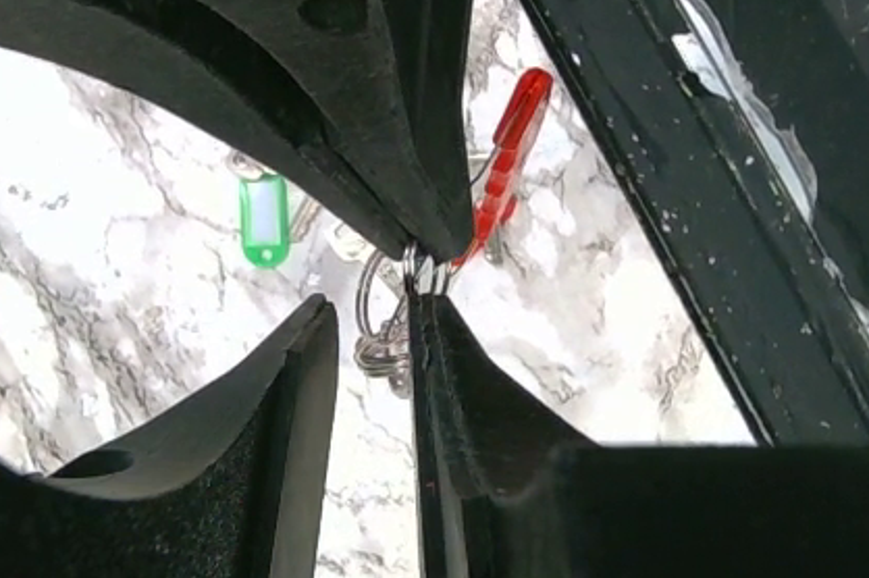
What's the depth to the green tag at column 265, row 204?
394 millimeters
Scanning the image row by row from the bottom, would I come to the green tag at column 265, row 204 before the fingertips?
no
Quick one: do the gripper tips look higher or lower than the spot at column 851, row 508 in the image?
higher
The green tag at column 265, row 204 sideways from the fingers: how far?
63 millimeters left
